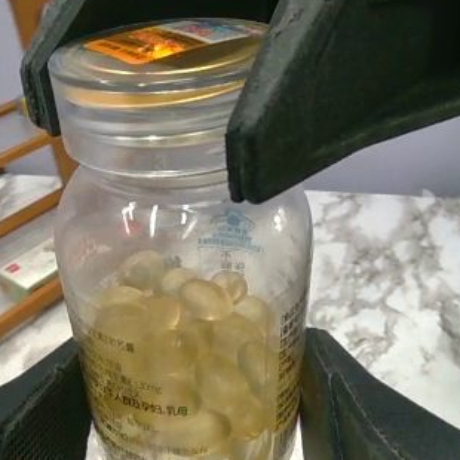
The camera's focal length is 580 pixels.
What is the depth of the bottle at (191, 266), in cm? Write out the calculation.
Actual span: about 4.5 cm
Edges: (63, 280), (311, 253)
Span in pixels = sqrt((311 - 63)^2 + (280 - 253)^2) = 249 px
Depth = focal length * actual span / span in pixels = 580 * 4.5 / 249 = 10.5 cm
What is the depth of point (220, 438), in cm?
11.4
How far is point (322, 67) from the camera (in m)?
0.08
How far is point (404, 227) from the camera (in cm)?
67.8
